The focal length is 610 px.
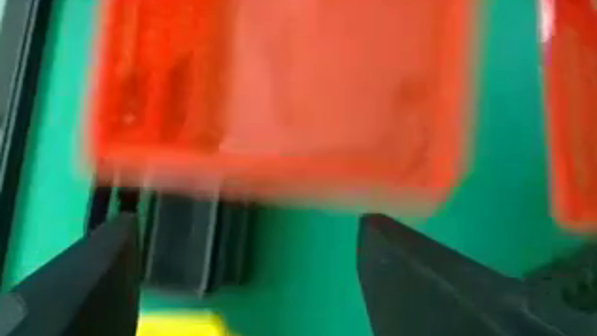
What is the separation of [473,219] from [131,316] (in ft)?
0.87

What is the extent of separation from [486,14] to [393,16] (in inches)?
7.80

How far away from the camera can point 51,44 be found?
0.59m

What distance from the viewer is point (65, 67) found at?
56.9 centimetres

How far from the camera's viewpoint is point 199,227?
41.9 cm

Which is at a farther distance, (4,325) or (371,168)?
(371,168)

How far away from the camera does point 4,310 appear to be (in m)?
0.07

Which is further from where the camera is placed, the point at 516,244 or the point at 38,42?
the point at 38,42

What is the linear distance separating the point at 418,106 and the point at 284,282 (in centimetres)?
22.3

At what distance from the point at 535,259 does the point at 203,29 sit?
0.660 feet

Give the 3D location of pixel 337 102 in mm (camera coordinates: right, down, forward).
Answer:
(11, -20, 186)

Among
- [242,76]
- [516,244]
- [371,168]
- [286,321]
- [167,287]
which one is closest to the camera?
[371,168]

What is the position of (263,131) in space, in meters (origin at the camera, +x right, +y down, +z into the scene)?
(-0.012, -0.012, 0.192)

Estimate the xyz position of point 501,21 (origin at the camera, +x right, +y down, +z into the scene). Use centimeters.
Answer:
(11.0, -8.1, 35.7)

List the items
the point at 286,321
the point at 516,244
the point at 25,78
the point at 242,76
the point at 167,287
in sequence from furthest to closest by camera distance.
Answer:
the point at 25,78 → the point at 167,287 → the point at 286,321 → the point at 516,244 → the point at 242,76

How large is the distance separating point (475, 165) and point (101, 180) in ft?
0.78

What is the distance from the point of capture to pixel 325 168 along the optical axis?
17.4cm

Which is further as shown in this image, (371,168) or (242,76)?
(242,76)

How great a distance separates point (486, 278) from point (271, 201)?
32.0cm

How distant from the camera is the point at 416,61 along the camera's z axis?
0.18 m

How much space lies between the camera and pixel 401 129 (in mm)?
176

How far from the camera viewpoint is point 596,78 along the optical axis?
1.013 ft

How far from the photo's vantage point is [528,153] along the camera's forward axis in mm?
329
